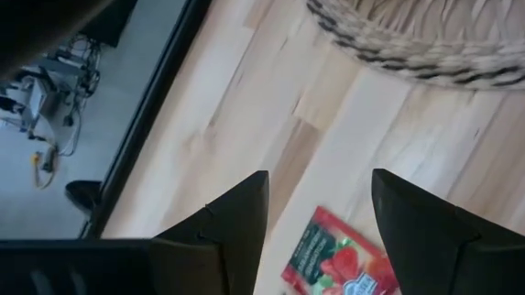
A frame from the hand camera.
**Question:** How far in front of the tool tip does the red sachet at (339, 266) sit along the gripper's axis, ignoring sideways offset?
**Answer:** 6.9 cm

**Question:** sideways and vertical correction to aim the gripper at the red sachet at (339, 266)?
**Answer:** right 2.1 cm, then down 10.6 cm

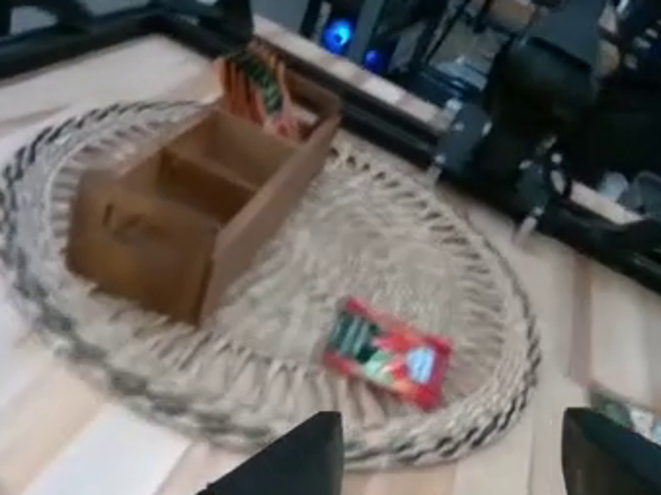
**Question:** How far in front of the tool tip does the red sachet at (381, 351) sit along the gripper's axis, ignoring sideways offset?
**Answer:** 26.7 cm

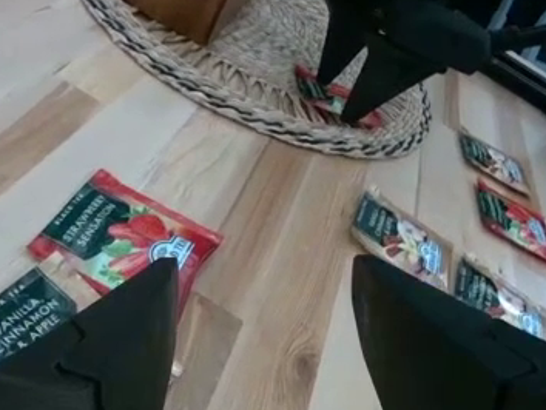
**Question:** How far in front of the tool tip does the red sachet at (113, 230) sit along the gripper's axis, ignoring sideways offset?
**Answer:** 13.1 cm

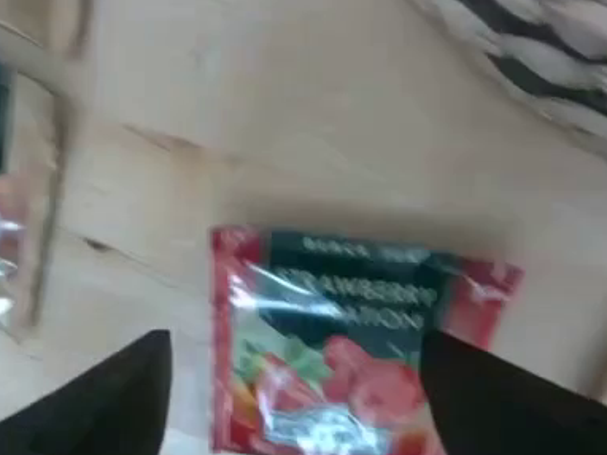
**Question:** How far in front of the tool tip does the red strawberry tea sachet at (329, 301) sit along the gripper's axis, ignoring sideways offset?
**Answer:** 1.1 cm

